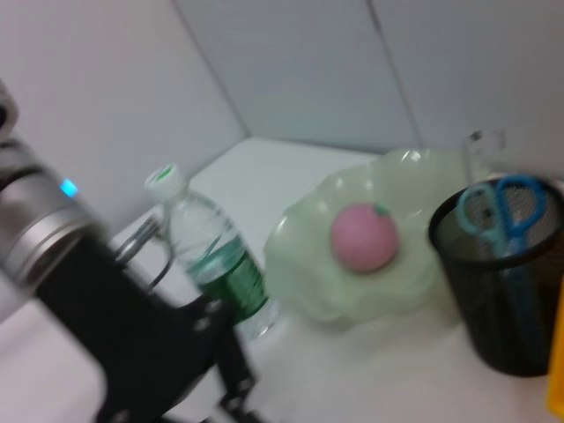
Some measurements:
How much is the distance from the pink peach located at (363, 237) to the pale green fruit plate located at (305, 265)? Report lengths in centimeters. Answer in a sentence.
The distance of the pink peach located at (363, 237) from the pale green fruit plate located at (305, 265) is about 7.7 centimeters.

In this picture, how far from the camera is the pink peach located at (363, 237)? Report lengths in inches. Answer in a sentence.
The pink peach located at (363, 237) sits 18.6 inches from the camera.

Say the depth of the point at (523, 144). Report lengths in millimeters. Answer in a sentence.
The point at (523, 144) appears at a camera distance of 506 millimeters.

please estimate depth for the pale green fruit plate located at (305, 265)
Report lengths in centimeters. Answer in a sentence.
Along the camera's viewing axis, the pale green fruit plate located at (305, 265) is 52.4 centimeters out.

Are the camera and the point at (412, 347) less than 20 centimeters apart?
No.

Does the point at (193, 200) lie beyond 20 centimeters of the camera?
Yes.

